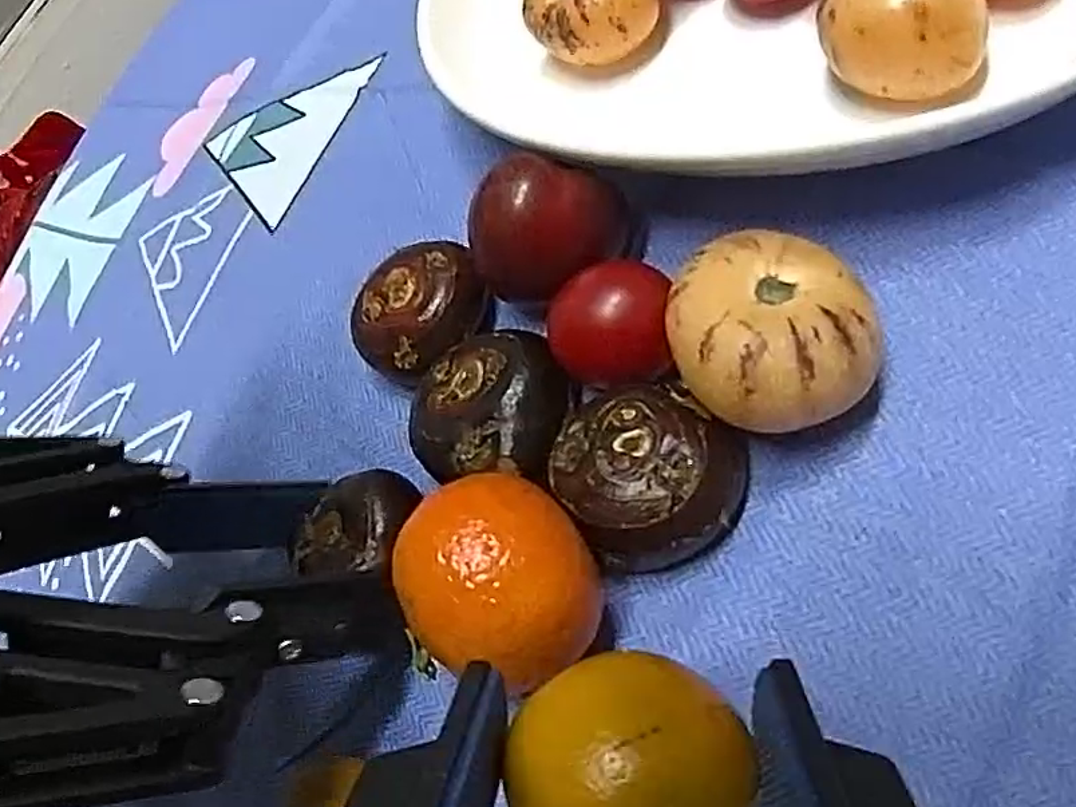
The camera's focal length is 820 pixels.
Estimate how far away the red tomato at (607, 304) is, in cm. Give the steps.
Actual size ≈ 2.8 cm
Edges: (607, 261), (609, 384)
Size in the image = √((609 − 607)² + (384 − 261)²) = 123 px
Distance from the camera = focal length × actual size / size in the image = 820 × 2.8 / 123 = 18.7 cm
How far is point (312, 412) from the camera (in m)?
0.242
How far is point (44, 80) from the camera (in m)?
0.932
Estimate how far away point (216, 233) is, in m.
0.305
